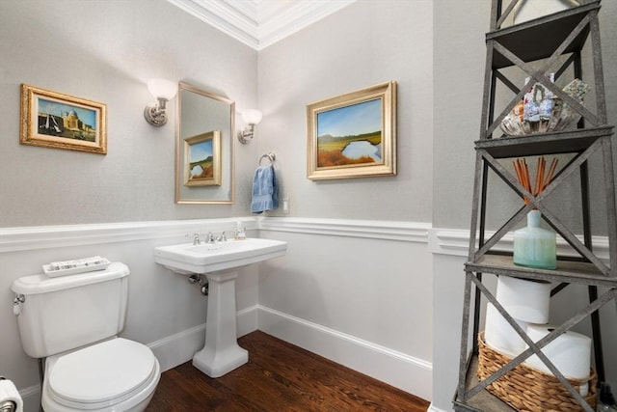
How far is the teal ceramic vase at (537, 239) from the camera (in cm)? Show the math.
Opposite edges: (534, 209), (534, 268)
True size ~ 17.7 cm
Apparent size = 268 - 209 = 59 px
Focal length ~ 290 px
Distance from the camera = focal length * true size / apparent size = 290 * 17.7 / 59 = 87.0 cm
